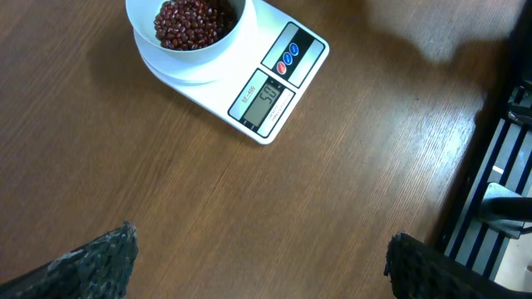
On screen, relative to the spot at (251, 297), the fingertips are higher.
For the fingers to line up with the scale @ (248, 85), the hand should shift 22 millimetres to the left.
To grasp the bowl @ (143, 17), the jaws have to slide left.
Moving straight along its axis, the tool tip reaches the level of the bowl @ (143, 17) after 244 millimetres.
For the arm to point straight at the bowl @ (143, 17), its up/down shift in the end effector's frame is 74 millimetres up.
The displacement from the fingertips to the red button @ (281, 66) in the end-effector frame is 18 millimetres to the right, 19 millimetres up and 268 millimetres forward.
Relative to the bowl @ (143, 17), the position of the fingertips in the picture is lower.
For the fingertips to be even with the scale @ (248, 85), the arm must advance 250 millimetres.
